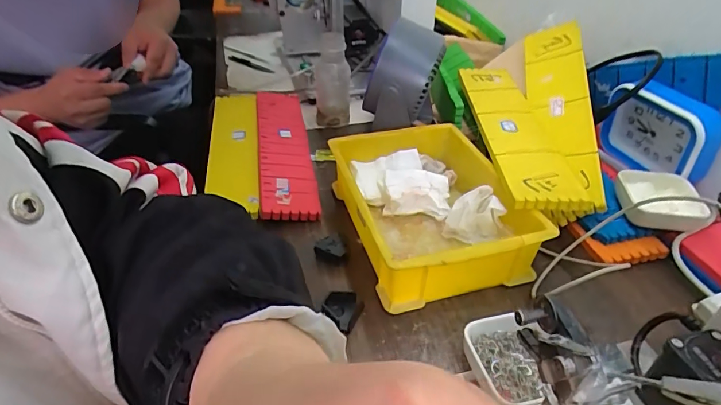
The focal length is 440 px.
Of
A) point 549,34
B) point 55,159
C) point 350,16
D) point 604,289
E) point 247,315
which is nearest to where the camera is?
point 247,315

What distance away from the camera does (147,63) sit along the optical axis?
0.763 metres

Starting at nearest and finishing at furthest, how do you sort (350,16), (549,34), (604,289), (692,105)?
(604,289) < (692,105) < (549,34) < (350,16)

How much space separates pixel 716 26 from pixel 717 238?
0.604m

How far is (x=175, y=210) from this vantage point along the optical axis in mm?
257

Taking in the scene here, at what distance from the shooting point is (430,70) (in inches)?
25.02

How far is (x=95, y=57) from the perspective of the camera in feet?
2.605

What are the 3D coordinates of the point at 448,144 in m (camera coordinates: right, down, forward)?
(0.120, -0.079, 0.599)

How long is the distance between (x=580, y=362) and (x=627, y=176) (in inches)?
15.24

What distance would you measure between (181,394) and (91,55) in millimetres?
831

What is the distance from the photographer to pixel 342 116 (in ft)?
2.489

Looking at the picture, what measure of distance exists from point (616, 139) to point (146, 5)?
86.9 centimetres

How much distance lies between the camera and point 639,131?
60.2 centimetres

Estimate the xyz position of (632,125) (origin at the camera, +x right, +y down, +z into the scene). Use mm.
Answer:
(375, -107, 604)

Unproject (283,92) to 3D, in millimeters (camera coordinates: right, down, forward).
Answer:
(-145, -208, 822)

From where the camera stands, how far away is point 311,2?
2.988ft

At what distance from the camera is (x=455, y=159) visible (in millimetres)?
609

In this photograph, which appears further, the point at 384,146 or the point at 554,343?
the point at 384,146

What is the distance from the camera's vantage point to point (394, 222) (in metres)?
0.542

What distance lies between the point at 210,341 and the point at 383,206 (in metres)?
0.417

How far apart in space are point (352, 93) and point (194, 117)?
40.7 centimetres

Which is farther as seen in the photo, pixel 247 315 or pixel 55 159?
pixel 55 159

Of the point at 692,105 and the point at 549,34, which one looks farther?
the point at 549,34
